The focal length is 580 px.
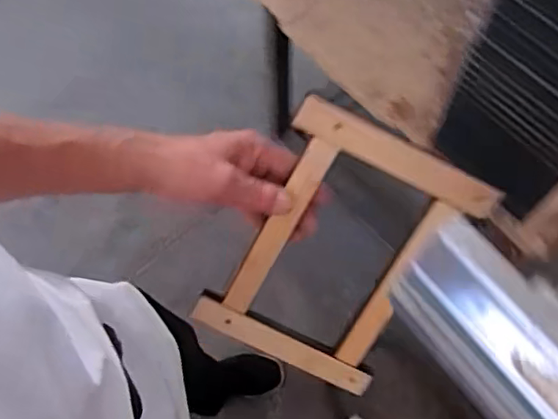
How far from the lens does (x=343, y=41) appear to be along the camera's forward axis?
1032 mm

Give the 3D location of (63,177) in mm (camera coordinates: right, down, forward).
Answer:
(-185, -27, 494)

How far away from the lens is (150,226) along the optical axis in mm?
1689

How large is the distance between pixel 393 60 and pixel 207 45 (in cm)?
166.1

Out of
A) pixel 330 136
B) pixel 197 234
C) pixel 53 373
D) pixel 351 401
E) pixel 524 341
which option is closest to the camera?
pixel 524 341

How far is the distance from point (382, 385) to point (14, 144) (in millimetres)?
1220

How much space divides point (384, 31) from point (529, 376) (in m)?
0.88

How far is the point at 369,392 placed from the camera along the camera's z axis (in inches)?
58.02

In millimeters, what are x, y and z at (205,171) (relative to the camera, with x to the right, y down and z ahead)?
(-61, -31, 475)

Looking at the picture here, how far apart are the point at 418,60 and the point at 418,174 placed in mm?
588

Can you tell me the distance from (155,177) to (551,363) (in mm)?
341

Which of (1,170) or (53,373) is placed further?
(1,170)

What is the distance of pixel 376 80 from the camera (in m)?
1.01

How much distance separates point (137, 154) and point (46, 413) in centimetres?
23.6

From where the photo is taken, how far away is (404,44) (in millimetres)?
1018

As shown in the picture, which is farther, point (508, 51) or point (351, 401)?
point (351, 401)

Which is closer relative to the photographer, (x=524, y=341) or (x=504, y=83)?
(x=524, y=341)

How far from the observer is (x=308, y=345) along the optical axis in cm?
54.9

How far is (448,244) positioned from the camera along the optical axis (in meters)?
0.27

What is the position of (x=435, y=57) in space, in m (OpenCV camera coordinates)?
(0.269, -0.261, 1.003)

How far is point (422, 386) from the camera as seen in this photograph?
1.44m

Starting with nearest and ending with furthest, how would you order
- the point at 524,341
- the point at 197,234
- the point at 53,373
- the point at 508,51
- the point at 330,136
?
the point at 524,341
the point at 53,373
the point at 330,136
the point at 508,51
the point at 197,234

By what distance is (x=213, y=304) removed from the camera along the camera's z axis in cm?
54.1
